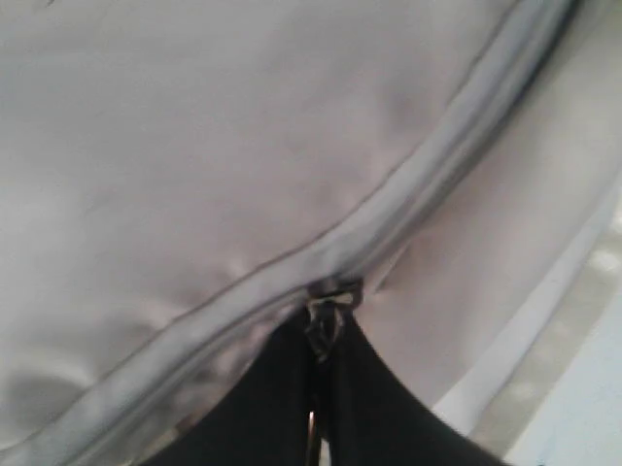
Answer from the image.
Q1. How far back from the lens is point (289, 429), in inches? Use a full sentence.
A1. The z-distance from the camera to point (289, 429) is 2.6 in.

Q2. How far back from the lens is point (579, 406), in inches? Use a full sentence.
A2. The range from the camera to point (579, 406) is 10.1 in.

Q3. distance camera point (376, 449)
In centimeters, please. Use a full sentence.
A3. In camera coordinates, point (376, 449) has a depth of 6.2 cm.

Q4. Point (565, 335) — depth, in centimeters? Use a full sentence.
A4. The camera sees point (565, 335) at a depth of 25.8 cm.

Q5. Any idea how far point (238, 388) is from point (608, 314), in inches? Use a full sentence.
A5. Point (238, 388) and point (608, 314) sit about 10.0 in from each other.

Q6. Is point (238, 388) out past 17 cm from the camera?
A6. No.

